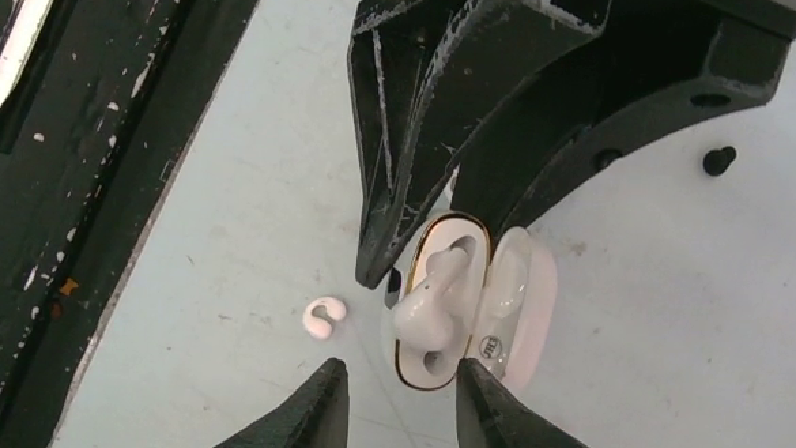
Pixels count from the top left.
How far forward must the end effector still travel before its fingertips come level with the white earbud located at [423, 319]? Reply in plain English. Along where the gripper points, the separation between its tips and the white earbud located at [423, 319] is 1.5 centimeters.
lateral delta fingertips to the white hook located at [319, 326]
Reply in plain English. I need to move sideways to line up with the white hook located at [319, 326], and the move is 5.1 centimeters to the left.
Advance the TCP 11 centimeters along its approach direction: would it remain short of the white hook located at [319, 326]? yes
